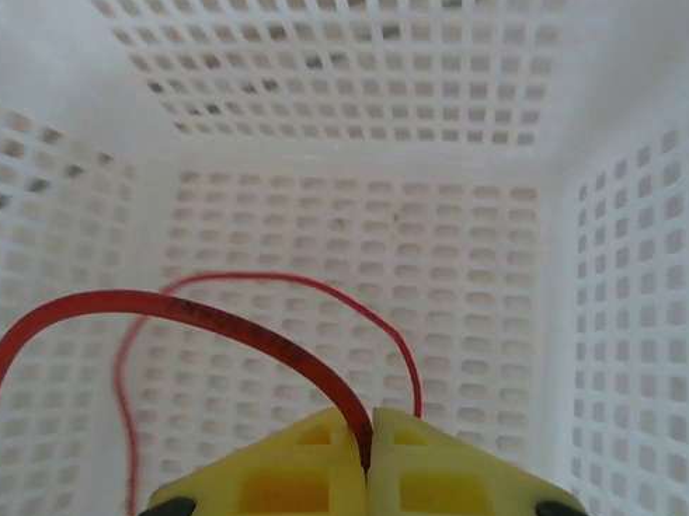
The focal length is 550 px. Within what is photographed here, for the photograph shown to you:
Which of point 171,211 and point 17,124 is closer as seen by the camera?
point 17,124

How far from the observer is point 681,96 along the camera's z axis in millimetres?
152

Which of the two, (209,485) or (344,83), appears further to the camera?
(344,83)

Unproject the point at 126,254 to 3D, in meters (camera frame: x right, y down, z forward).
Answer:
(-0.101, -0.002, 0.258)

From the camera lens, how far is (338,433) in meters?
0.08

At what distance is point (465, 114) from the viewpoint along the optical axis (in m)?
0.22

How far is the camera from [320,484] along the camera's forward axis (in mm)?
72

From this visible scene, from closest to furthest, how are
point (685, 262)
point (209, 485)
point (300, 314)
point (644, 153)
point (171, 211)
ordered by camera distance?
point (209, 485) < point (685, 262) < point (644, 153) < point (300, 314) < point (171, 211)

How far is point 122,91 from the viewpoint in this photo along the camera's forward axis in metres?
0.23

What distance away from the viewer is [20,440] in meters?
0.22

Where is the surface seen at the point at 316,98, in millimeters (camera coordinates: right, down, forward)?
(-12, -66, 227)

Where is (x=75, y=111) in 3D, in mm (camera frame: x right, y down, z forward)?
(-110, -60, 224)

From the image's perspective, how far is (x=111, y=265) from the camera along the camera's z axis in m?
0.25

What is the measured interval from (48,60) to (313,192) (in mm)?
117

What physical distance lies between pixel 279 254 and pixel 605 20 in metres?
0.16

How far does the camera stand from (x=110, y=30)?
8.16 inches

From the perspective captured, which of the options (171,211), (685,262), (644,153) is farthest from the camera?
(171,211)

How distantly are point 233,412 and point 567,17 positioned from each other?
199 mm

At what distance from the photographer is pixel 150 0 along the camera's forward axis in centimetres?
19.5

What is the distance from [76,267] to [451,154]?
6.63 inches

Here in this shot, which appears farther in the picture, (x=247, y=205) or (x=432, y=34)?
(x=247, y=205)

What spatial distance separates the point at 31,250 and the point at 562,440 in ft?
0.71

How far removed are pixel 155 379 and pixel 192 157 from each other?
0.345 feet
